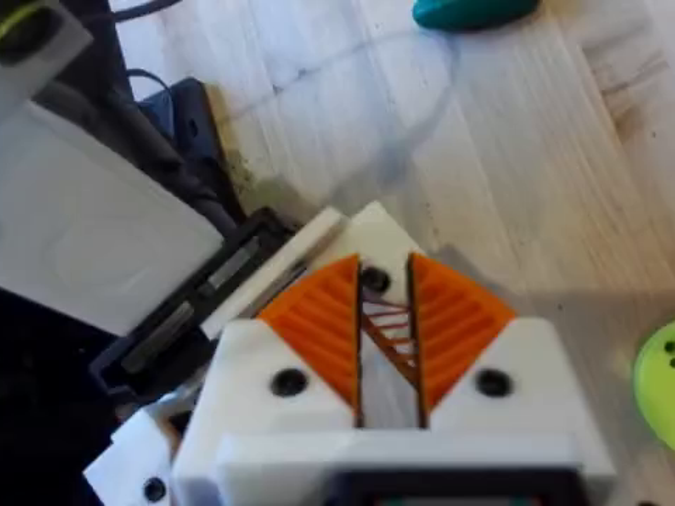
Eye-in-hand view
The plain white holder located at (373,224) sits 8.2 inches from the camera.
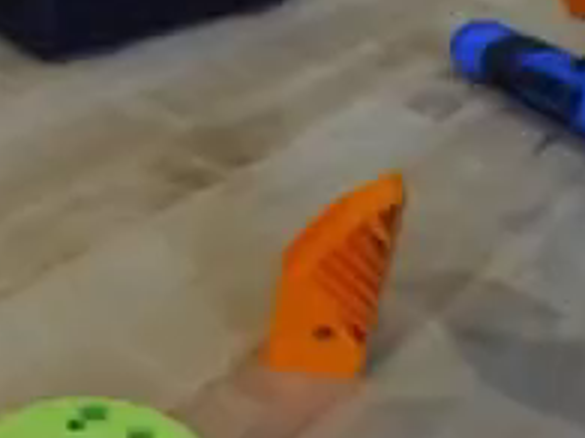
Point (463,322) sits 19.4 inches from the camera.
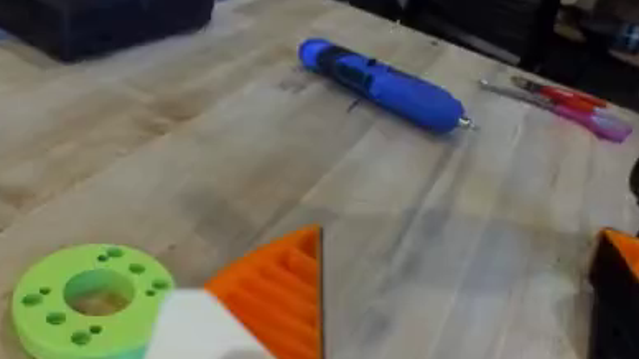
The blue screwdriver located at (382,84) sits 26.3 inches from the camera.
